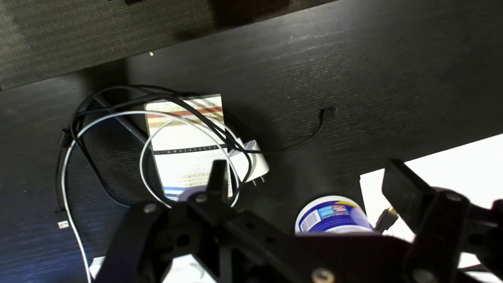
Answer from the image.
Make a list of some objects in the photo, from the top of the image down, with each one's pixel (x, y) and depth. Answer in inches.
dark woven mat: [40, 40]; 41.1 in
black cable: [152, 93]; 14.1 in
black cable connector: [325, 113]; 15.2 in
black cable: [234, 121]; 15.2 in
black cable: [132, 127]; 14.9 in
black cable connector: [65, 140]; 15.0 in
white power adapter: [260, 167]; 15.1 in
white paper sheet: [474, 170]; 16.4 in
blue and white container: [332, 214]; 15.1 in
black cable connector: [389, 216]; 17.0 in

